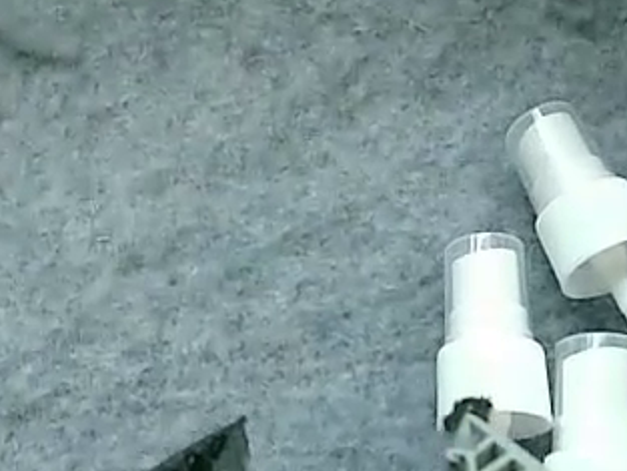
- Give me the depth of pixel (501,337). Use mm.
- ~186 mm
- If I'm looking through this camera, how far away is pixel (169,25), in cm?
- ~25.9 cm
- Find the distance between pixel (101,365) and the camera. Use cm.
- ~21.6 cm
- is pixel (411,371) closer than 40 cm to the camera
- yes
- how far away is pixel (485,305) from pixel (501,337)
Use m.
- ~0.009 m
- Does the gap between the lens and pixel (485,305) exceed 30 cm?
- no
